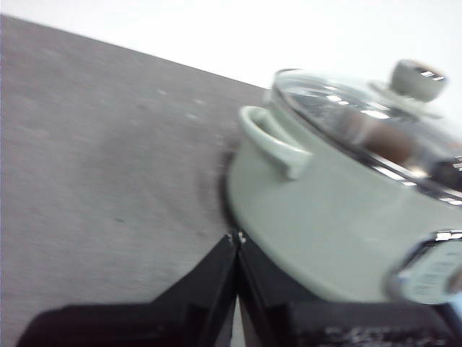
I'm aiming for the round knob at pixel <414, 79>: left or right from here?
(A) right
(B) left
(A)
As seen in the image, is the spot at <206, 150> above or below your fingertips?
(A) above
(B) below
(A)
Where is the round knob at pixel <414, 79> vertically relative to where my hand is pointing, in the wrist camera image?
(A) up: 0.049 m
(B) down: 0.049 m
(A)
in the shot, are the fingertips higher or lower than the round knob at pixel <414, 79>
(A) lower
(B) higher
(A)
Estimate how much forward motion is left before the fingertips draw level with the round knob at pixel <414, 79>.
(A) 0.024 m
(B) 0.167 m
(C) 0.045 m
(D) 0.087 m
(B)
